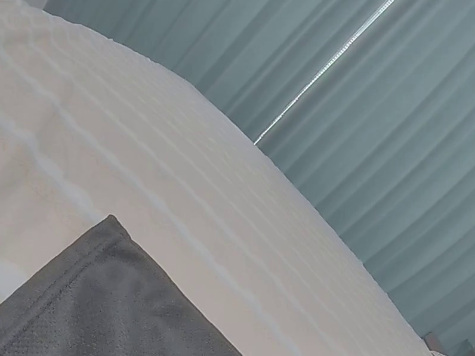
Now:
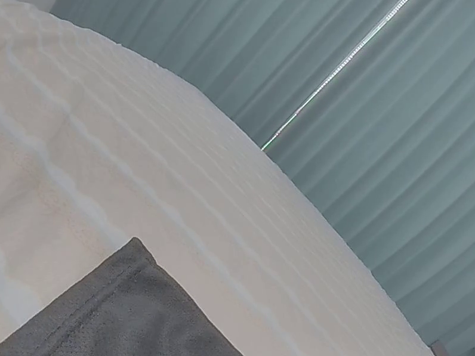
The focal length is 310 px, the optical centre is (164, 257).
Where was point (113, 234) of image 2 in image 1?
[95, 217]
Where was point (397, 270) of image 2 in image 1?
[390, 261]
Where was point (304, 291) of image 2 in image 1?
[289, 278]
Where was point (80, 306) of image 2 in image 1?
[65, 283]
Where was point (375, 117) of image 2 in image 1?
[366, 110]
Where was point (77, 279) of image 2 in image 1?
[63, 260]
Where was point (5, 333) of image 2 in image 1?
out of view
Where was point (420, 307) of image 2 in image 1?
[413, 299]
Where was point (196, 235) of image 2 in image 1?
[180, 222]
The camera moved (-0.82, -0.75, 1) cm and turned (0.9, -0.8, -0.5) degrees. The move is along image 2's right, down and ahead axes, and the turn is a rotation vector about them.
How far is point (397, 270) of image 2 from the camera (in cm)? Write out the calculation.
Same point in image 1: (390, 261)
Lens distortion: too large to triangulate
Depth ≈ 123.3 cm
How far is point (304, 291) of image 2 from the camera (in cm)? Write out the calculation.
Same point in image 1: (289, 278)
Lens distortion: too large to triangulate
Depth ≈ 33.5 cm
